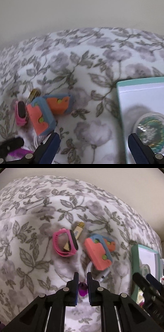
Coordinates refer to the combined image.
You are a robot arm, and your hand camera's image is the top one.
Looking through the camera, the teal-rimmed white tray located at (x=163, y=92) is about 0.18 m away.
Looking through the camera, the spot at (x=62, y=116) is about 0.21 m away.
Looking through the camera, the spot at (x=118, y=148) is about 0.15 m away.
Looking through the camera, the block toy located at (x=48, y=113) is about 0.17 m away.
Looking through the camera, the spot at (x=38, y=63) is about 0.33 m away.
Looking through the camera, the spot at (x=132, y=128) is about 0.16 m away.
